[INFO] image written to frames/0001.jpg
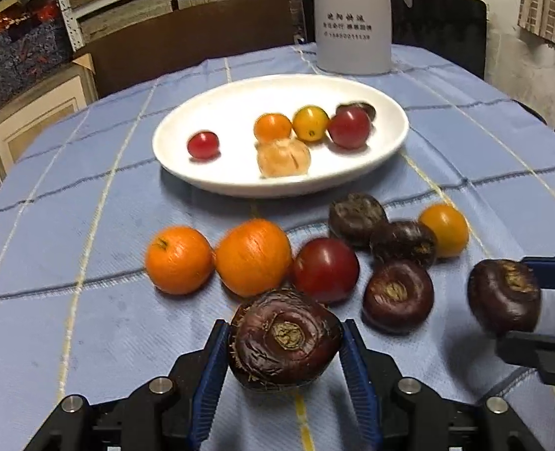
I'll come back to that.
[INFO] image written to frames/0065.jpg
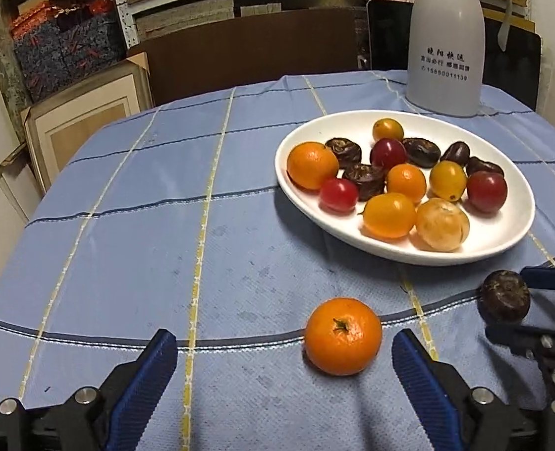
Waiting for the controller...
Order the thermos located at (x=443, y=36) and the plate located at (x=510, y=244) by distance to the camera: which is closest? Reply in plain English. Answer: The plate, I think.
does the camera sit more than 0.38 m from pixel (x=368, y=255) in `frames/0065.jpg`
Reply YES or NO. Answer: NO
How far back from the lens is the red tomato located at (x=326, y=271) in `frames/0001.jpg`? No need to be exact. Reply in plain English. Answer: 0.16 m from the camera.
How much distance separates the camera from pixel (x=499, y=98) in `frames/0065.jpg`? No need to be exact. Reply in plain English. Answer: That's 0.48 m.
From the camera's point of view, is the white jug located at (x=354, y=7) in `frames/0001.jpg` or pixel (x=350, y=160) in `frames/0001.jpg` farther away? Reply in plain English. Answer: Looks like the white jug located at (x=354, y=7) in `frames/0001.jpg`.
